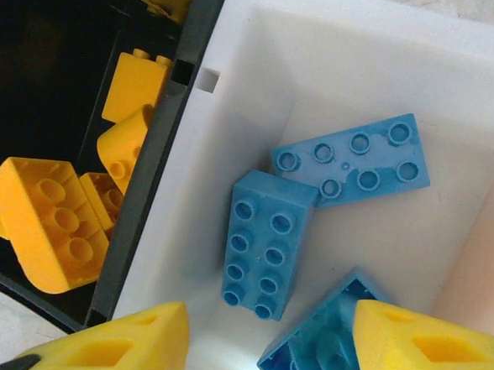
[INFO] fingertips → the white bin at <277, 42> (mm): 87
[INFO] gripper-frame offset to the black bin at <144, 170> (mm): left: 40 / up: 32 / forward: 30
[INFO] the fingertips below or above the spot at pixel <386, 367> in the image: above
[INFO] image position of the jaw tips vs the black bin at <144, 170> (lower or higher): lower
